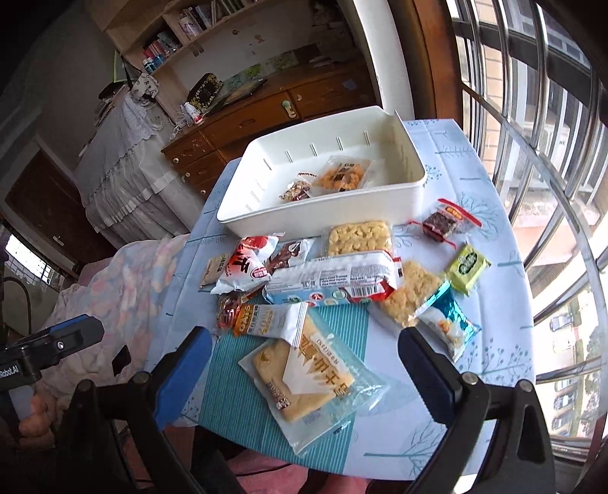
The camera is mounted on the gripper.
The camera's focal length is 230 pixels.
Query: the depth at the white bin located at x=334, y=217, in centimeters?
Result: About 31.0cm.
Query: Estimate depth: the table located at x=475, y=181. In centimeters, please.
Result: About 29.6cm.
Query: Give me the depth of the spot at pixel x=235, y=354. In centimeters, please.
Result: About 31.0cm.
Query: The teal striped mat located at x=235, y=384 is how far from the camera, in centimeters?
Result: About 28.5cm.
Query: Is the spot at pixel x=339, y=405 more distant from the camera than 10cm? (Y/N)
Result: Y.
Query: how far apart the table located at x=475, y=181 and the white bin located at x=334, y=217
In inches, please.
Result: About 10.1in.
